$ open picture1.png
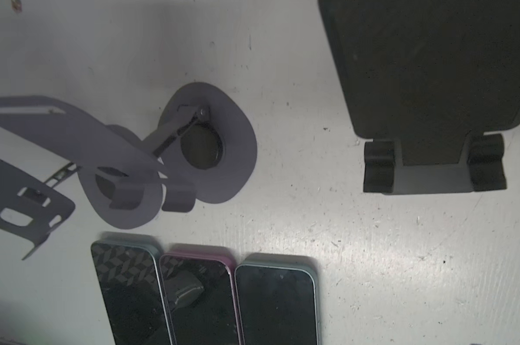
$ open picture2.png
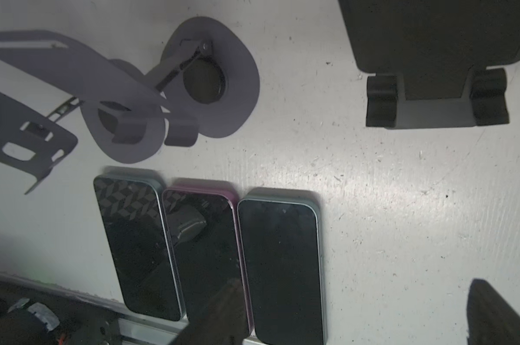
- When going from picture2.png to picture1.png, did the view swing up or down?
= up
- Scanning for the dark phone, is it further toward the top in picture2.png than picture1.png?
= yes
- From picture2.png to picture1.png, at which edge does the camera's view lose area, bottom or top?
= bottom
